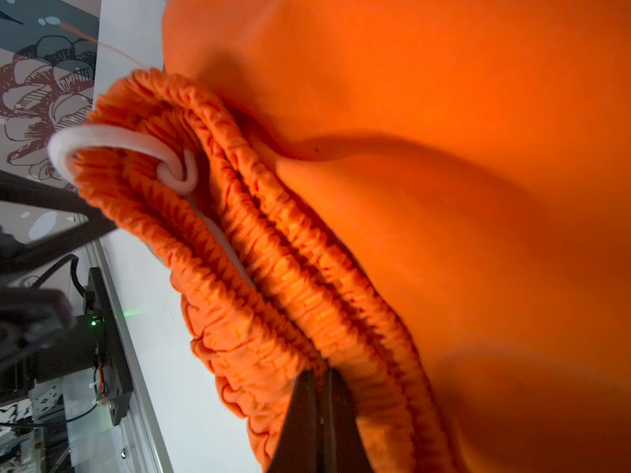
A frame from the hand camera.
- distance camera the spot at pixel (293, 59)
Use cm.
- 8.1 cm
- How much distance separates the camera from the spot at pixel (317, 272)? Use cm.
- 8.3 cm
- Need depth of the spot at pixel (275, 422) from the camera. Use cm.
- 8.5 cm
